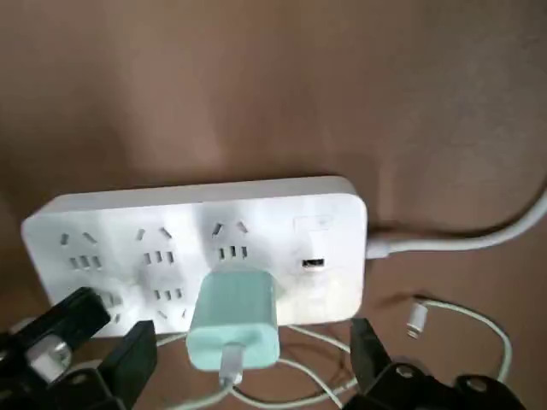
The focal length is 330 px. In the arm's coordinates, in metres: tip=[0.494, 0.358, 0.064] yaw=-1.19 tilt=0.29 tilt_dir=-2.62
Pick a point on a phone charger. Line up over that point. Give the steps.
Phone charger: pixel (232, 317)
Spot straight below the gripper: (256, 322)
Gap right in the picture: about -0.011 m
Gap up in the picture: about 0.003 m
Picture right, in the arm's axes = (cos(yaw), sin(yaw)) = (cos(-1.19), sin(-1.19)) = (0.372, -0.928)
Picture up, in the arm's axes = (-sin(yaw), cos(yaw)) = (0.928, 0.372)
Move = gap right * picture right + gap up * picture up = -0.011 * (0.372, -0.928) + 0.003 * (0.928, 0.372) = (-0.001, 0.011) m
Target = tip + move = (0.494, 0.358) + (-0.001, 0.011) = (0.493, 0.369) m
Length of the move = sqrt((-0.001)^2 + 0.011^2) = 0.011 m
Lined up before the move (within 0.02 m)? 0.011 < 0.02, so yes
